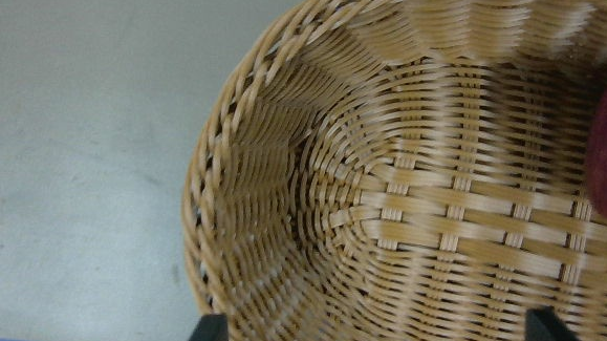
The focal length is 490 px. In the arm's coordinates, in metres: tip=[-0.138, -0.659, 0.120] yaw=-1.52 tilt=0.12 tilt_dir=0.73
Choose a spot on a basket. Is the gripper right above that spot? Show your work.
Basket: pixel (388, 204)
Going straight down, the gripper lands at: (375, 248)
Gap right in the image ≈ 0.008 m
Gap up in the image ≈ 0.025 m
Image right, in the arm's axes = (cos(yaw), sin(yaw)) = (cos(-1.52), sin(-1.52)) = (0.051, -0.999)
Image up, in the arm's axes = (-sin(yaw), cos(yaw)) = (0.999, 0.051)
Move = gap right * image right + gap up * image up = 0.008 * (0.051, -0.999) + 0.025 * (0.999, 0.051) = (0.025, -0.007) m
New position = tip + move = (-0.138, -0.659) + (0.025, -0.007) = (-0.113, -0.666) m
Length of the move = sqrt(0.025^2 + (-0.007)^2) = 0.026 m
Lined up (within 0.02 m)? 0.026 >= 0.02, so no
